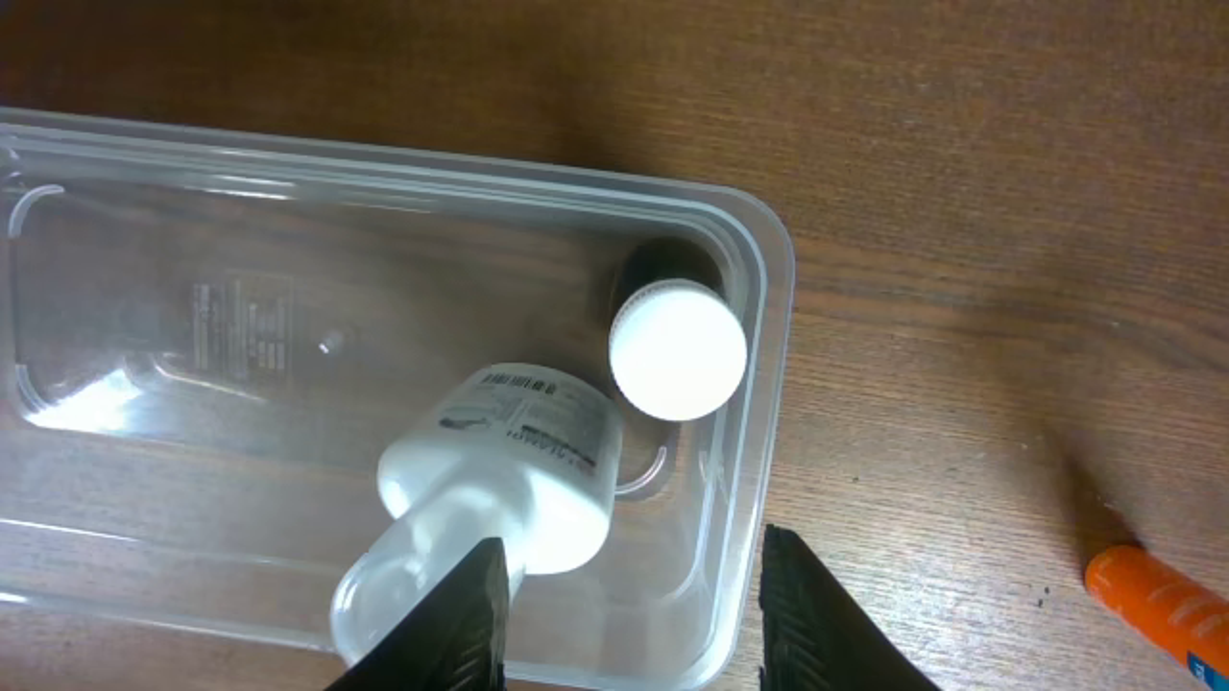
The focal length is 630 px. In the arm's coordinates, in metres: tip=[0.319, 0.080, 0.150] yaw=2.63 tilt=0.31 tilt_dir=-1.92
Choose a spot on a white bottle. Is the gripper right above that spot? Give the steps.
White bottle: pixel (502, 469)
Spot straight below the gripper: (631, 380)
Offset right in the image ~ -0.030 m
Offset up in the image ~ -0.004 m
Image right, in the arm's axes = (cos(yaw), sin(yaw)) = (cos(2.63), sin(2.63)) = (-0.872, 0.490)
Image up, in the arm's axes = (-sin(yaw), cos(yaw)) = (-0.490, -0.872)
Move = offset right * image right + offset up * image up = -0.030 * (-0.872, 0.490) + (-0.004) * (-0.490, -0.872) = (0.028, -0.011) m
Goal = tip + move = (0.319, 0.080) + (0.028, -0.011) = (0.347, 0.069) m
Distance to move = sqrt(0.028**2 + (-0.011)**2) = 0.030 m
Lined up (within 0.02 m)? 0.030 >= 0.02, so no
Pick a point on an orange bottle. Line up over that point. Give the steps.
Orange bottle: pixel (1166, 605)
Spot straight below the gripper: (631, 380)
Offset right in the image ~ 0.191 m
Offset up in the image ~ -0.072 m
Image right, in the arm's axes = (cos(yaw), sin(yaw)) = (cos(2.63), sin(2.63)) = (-0.872, 0.490)
Image up, in the arm's axes = (-sin(yaw), cos(yaw)) = (-0.490, -0.872)
Move = offset right * image right + offset up * image up = 0.191 * (-0.872, 0.490) + (-0.072) * (-0.490, -0.872) = (-0.131, 0.156) m
Goal = tip + move = (0.319, 0.080) + (-0.131, 0.156) = (0.188, 0.236) m
Distance to move = sqrt((-0.131)**2 + 0.156**2) = 0.204 m
Already lined up (within 0.02 m)? 0.204 >= 0.02, so no
